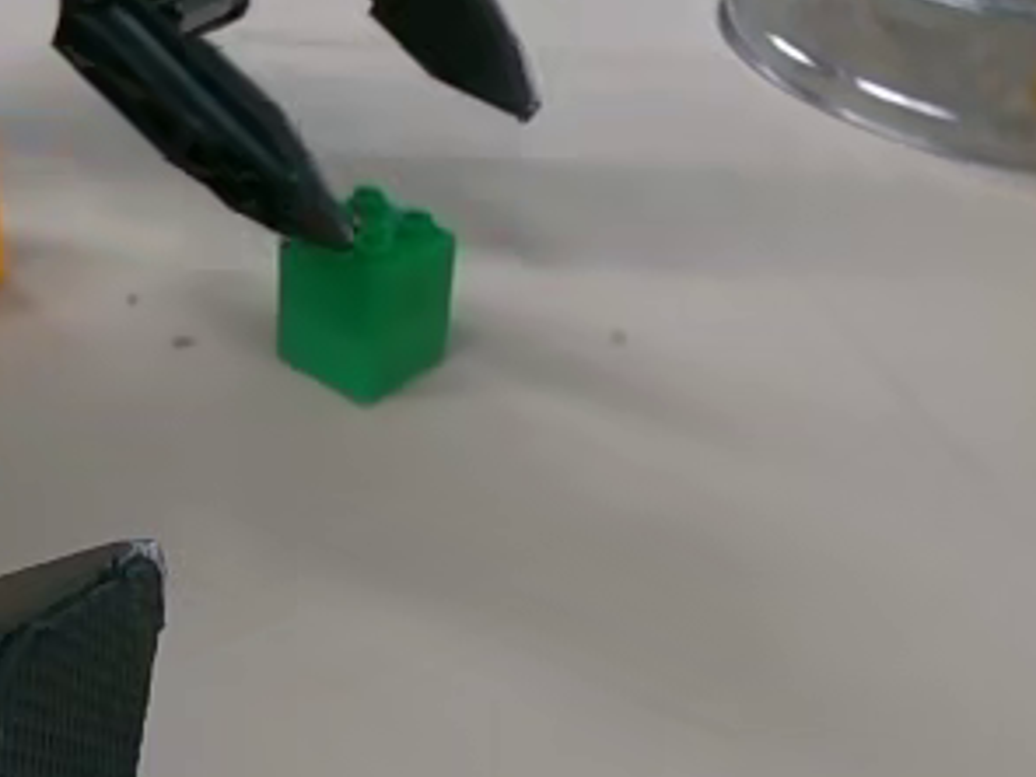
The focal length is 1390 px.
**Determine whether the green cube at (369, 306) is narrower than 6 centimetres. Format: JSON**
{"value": true}

